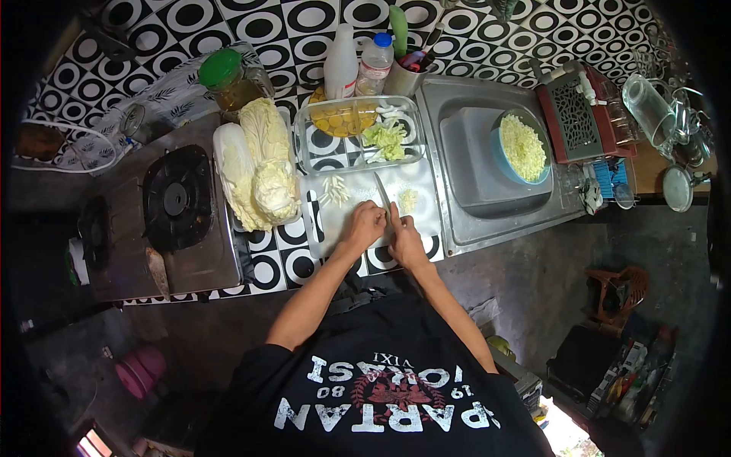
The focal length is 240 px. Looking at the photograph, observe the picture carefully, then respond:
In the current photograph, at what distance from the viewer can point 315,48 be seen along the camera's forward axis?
380 mm

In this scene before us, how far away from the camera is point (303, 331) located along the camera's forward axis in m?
0.354

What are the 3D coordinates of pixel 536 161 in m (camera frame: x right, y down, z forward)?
(0.463, -0.185, 0.495)

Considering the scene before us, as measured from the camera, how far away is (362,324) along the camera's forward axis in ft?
1.239

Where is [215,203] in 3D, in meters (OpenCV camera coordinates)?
(-0.302, -0.052, 0.396)

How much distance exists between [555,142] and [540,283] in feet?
4.725

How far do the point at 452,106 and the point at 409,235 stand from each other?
16.72 inches

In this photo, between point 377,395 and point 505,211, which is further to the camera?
point 505,211

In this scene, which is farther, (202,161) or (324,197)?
(324,197)

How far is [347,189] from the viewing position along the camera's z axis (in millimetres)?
539

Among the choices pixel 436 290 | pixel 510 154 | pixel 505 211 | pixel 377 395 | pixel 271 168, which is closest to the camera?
pixel 377 395

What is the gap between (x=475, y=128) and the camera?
53.6cm

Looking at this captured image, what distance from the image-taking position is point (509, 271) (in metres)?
1.489

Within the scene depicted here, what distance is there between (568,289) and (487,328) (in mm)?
1082

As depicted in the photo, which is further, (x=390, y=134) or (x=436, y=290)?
(x=390, y=134)

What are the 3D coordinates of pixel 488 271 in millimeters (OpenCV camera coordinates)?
(853, 293, 1462)

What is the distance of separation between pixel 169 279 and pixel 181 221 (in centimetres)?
15.6

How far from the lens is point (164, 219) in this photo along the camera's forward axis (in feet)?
1.252

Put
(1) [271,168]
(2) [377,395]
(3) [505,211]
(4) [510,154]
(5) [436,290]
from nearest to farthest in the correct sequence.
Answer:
(2) [377,395] → (1) [271,168] → (5) [436,290] → (4) [510,154] → (3) [505,211]

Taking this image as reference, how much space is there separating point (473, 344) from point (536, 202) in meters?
0.633

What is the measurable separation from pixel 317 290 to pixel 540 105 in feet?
3.111

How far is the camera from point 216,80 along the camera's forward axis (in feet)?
0.899

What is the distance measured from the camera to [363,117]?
532 mm
